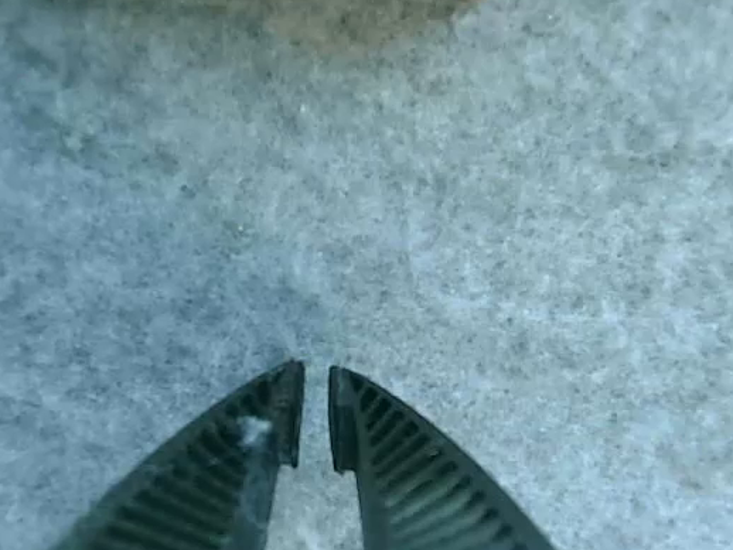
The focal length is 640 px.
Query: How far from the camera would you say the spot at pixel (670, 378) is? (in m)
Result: roughly 0.143 metres
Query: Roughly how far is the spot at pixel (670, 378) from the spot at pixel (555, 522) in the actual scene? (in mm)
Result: roughly 41 millimetres
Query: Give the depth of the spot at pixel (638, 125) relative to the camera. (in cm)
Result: roughly 14.6 centimetres
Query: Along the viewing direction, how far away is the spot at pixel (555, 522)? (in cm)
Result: roughly 13.7 centimetres
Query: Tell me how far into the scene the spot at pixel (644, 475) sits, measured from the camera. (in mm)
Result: roughly 140 millimetres
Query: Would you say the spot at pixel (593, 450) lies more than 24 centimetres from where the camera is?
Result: no
